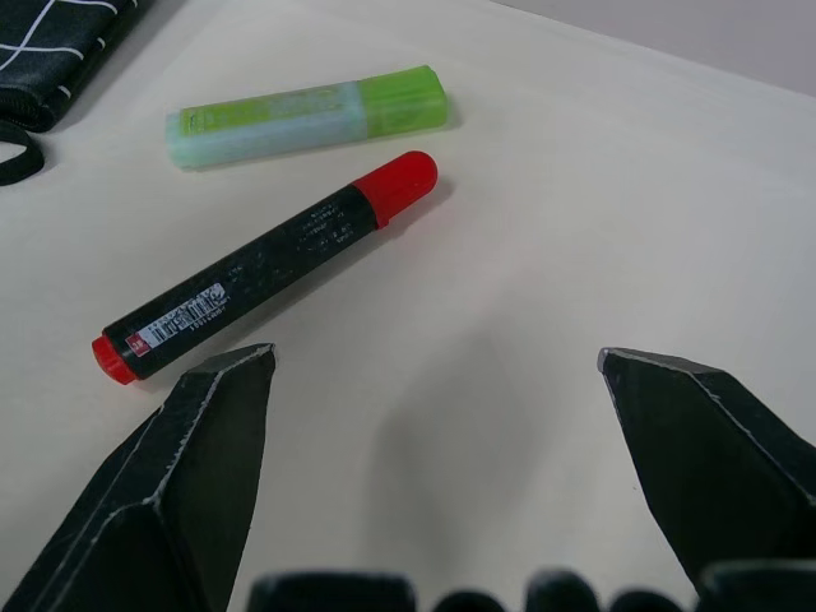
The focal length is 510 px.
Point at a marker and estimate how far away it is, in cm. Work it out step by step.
Location: (267, 267)
Opposite edges: (100, 367), (436, 169)
Size in the image = sqrt((436 - 100)^2 + (367 - 169)^2) = 390 px
True size ≈ 12.9 cm
Depth = focal length * true size / size in the image = 510 * 12.9 / 390 = 16.9 cm
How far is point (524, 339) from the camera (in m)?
0.16
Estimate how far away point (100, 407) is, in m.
0.15
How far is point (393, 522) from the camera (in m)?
0.13
